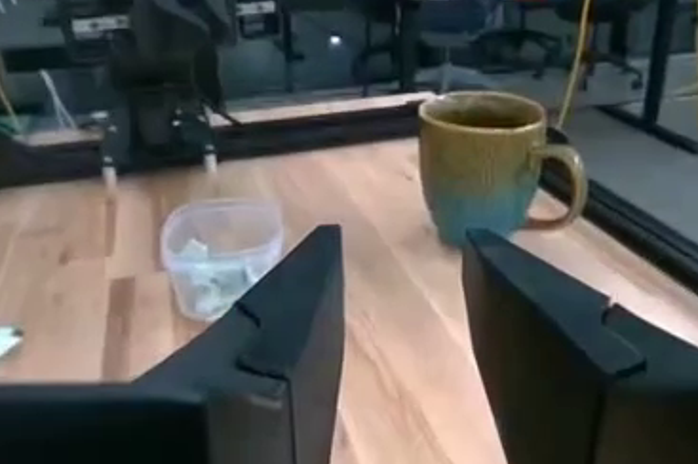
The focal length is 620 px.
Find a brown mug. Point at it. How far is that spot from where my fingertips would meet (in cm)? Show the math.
Where the fingertips would meet: at (411, 250), depth ~ 10.9 cm
Brown mug: at (491, 166), depth ~ 45.9 cm
Forward = object depth - fingertip depth = 45.9 - 10.9 = 35.0 cm
Right of the fingertips ~ 9.3 cm
Down from the fingertips ~ -0.3 cm
Straight-line distance = sqrt(forward**2 + right**2 + down**2) = sqrt(35.0**2 + 9.3**2 + (-0.3)**2) = 36.2 cm
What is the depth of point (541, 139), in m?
0.467
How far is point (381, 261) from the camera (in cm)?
49.5
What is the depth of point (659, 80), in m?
3.112
